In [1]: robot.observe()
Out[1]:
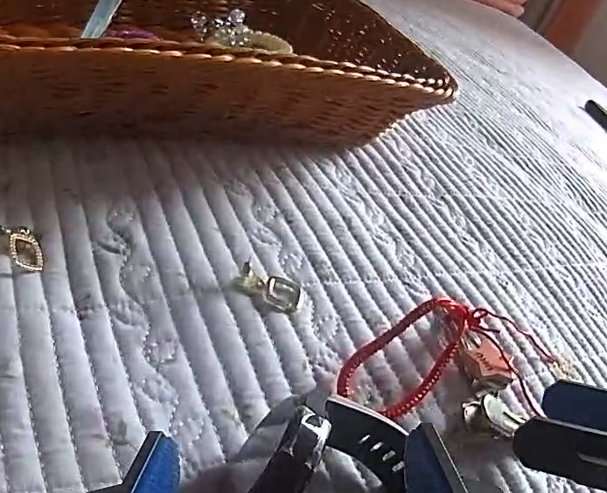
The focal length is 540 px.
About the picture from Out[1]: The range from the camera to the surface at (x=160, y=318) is 18.4 centimeters.
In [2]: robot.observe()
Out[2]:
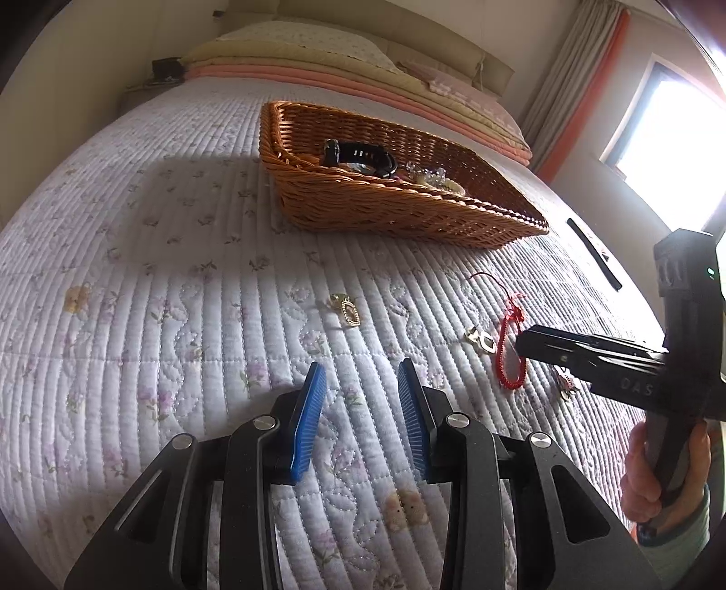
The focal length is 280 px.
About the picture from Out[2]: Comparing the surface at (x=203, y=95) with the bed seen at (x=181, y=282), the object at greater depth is the surface at (x=203, y=95).
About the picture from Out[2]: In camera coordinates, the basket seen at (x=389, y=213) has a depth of 18.9 centimeters.
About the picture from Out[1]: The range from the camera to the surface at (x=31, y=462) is 12.7 centimeters.
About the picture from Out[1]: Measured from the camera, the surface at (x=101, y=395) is 15.2 centimeters away.
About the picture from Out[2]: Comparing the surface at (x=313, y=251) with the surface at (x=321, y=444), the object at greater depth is the surface at (x=313, y=251).
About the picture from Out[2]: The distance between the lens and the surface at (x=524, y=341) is 16.4 centimeters.
